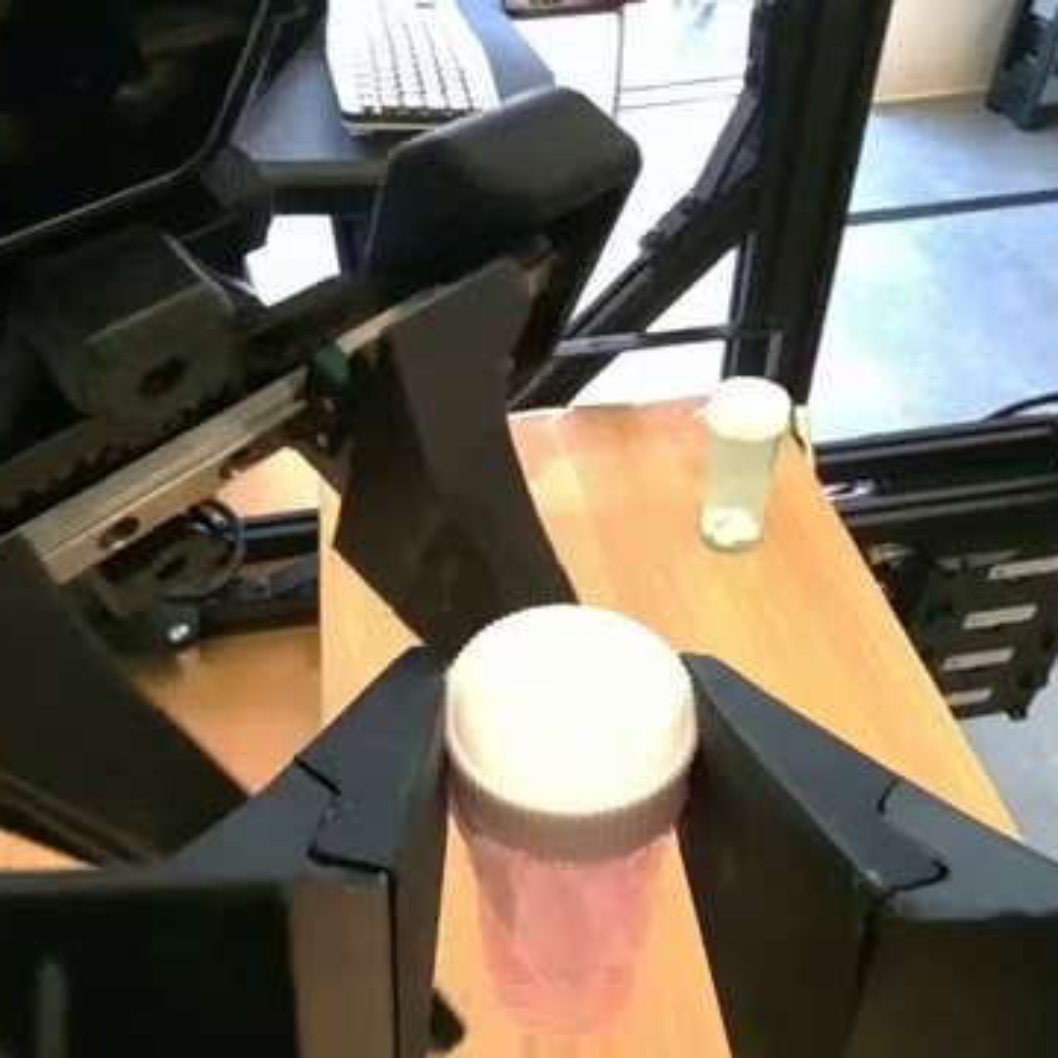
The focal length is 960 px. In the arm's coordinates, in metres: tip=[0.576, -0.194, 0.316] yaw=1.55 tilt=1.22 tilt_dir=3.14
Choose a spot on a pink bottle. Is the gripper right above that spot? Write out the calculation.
Pink bottle: at (565, 771)
Going straight down, the gripper lands at: (578, 704)
Gap right in the image ≈ -0.003 m
Gap up in the image ≈ -0.016 m
Image right, in the arm's axes = (cos(yaw), sin(yaw)) = (cos(1.55), sin(1.55)) = (0.021, 1.000)
Image up, in the arm's axes = (-sin(yaw), cos(yaw)) = (-1.000, 0.021)
Move = gap right × image right + gap up × image up = -0.003 × (0.021, 1.000) + (-0.016) × (-1.000, 0.021) = (0.016, -0.003) m
Target = tip + move = (0.576, -0.194) + (0.016, -0.003) = (0.592, -0.197) m
Length of the move = √(0.016² + (-0.003)²) = 0.016 m
Lined up (within 0.02 m)? 0.016 < 0.02, so yes
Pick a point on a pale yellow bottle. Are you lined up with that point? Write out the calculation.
Pale yellow bottle: at (745, 468)
Going straight down, the gripper lands at: (578, 704)
Gap right in the image ≈ 0.071 m
Gap up in the image ≈ 0.193 m
Image right, in the arm's axes = (cos(yaw), sin(yaw)) = (cos(1.55), sin(1.55)) = (0.021, 1.000)
Image up, in the arm's axes = (-sin(yaw), cos(yaw)) = (-1.000, 0.021)
Move = gap right × image right + gap up × image up = 0.071 × (0.021, 1.000) + 0.193 × (-1.000, 0.021) = (-0.192, 0.075) m
Target = tip + move = (0.576, -0.194) + (-0.192, 0.075) = (0.384, -0.119) m
Length of the move = √((-0.192)² + 0.075²) = 0.206 m
Lined up (within 0.02 m)? 0.206 ≥ 0.02, so no
